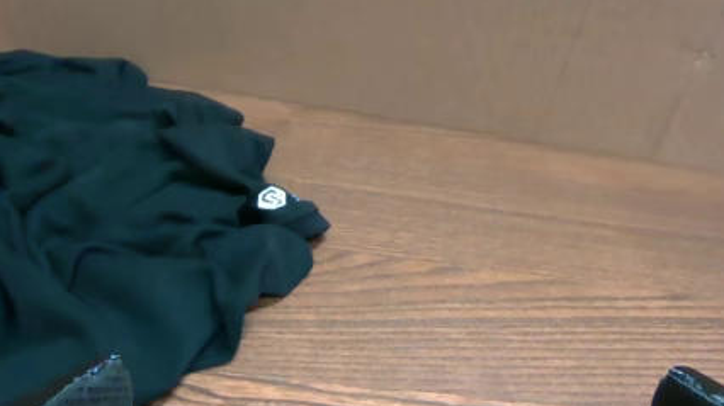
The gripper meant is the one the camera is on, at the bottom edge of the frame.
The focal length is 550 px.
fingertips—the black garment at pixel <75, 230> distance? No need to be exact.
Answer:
29 centimeters away.
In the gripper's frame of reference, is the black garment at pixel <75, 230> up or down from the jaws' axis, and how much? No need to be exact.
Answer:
You'd move 9 centimeters down.
